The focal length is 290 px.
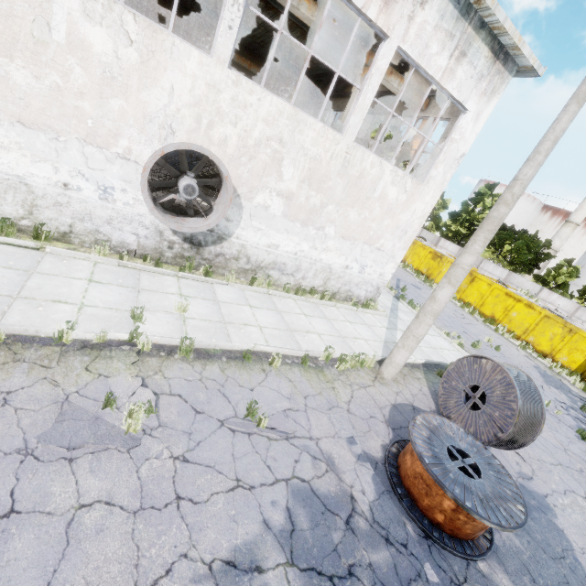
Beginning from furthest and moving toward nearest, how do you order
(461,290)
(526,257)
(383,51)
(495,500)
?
(526,257)
(461,290)
(383,51)
(495,500)

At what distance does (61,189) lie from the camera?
276 inches

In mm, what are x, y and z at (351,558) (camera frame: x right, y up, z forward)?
(773, -3523, 3895)

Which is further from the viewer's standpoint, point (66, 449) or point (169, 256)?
point (169, 256)

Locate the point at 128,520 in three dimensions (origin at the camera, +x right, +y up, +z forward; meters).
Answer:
(-1.84, -2.55, 3.29)

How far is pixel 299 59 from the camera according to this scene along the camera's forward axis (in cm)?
1920

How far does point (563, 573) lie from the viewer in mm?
5070

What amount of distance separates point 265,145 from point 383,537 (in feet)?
29.2

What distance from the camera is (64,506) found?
316cm

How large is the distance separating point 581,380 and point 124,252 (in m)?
24.3

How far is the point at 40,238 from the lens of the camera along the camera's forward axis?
7.21 meters

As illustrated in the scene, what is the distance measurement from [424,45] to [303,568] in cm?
1207

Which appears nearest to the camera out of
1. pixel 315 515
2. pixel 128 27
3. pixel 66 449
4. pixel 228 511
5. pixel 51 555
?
pixel 51 555

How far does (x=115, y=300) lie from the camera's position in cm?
646

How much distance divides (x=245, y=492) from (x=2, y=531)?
99.5 inches

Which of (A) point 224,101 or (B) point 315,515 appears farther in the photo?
(A) point 224,101

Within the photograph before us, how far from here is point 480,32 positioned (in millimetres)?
8797

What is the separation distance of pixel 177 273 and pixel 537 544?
9.87 meters

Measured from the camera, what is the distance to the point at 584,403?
1302 centimetres

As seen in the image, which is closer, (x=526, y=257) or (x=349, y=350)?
(x=349, y=350)

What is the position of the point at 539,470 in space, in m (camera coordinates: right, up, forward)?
(6.35, -4.56, 7.54)

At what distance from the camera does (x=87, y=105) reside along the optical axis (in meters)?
6.41

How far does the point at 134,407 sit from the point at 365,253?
9627 millimetres
